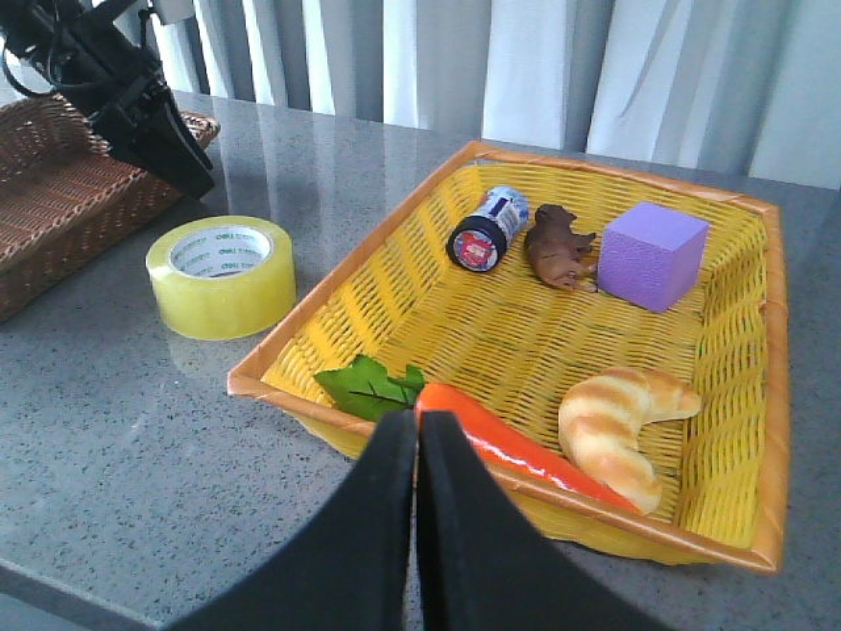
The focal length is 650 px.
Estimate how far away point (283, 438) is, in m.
0.43
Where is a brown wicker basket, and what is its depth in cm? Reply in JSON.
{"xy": [45, 249], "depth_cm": 51.8}
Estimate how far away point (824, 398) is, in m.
0.47
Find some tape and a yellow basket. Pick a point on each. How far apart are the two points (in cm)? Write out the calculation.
Tape: pixel (226, 262), depth ≈ 56.9 cm
Yellow basket: pixel (509, 338), depth ≈ 50.6 cm
Gap across the image ≈ 24.7 cm
Depth gap = 56.9 - 50.6 = 6.3 cm
Distance = sqrt(gap across the image^2 + depth gap^2) = sqrt(24.7^2 + 6.3^2) = 25.5 cm
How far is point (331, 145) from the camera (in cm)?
80.8
